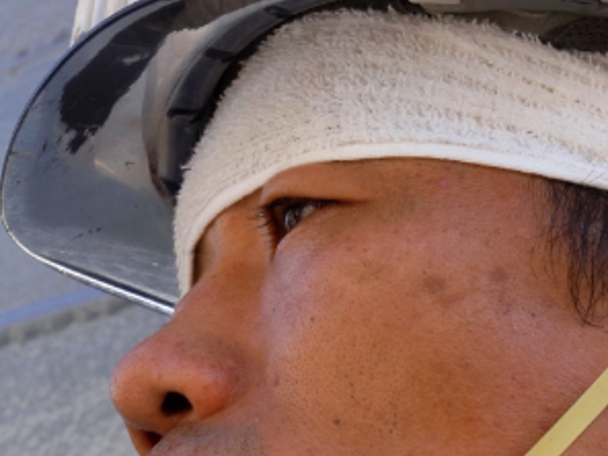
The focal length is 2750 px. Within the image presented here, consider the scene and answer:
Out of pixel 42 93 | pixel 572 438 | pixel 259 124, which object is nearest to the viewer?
pixel 572 438

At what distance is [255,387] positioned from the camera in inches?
92.4

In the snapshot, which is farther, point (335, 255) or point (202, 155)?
point (202, 155)

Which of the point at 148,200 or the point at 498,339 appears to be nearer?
the point at 498,339

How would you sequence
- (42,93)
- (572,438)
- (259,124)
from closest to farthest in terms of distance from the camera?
(572,438) → (259,124) → (42,93)

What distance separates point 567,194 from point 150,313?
5.27 ft

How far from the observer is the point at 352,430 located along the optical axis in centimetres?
222

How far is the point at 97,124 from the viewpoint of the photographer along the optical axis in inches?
126

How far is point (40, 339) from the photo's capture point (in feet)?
12.7

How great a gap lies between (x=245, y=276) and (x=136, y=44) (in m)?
0.44

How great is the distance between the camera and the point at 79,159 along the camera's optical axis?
3.30m

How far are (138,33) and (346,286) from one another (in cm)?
63

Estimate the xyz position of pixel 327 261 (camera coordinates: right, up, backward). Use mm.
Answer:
(20, -29, -2373)

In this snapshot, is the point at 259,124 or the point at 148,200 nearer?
the point at 259,124

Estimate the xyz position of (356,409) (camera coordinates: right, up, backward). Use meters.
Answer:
(0.04, -0.15, -2.23)

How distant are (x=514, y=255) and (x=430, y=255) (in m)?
0.07

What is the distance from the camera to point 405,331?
2.24 m

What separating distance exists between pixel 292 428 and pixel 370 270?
159 millimetres

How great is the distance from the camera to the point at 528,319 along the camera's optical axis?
7.36 feet

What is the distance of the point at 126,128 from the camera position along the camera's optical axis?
10.6 ft

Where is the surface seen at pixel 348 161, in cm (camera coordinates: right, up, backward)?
(4, 6, -244)

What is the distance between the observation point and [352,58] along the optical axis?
2.52 meters

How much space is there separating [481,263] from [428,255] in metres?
0.05
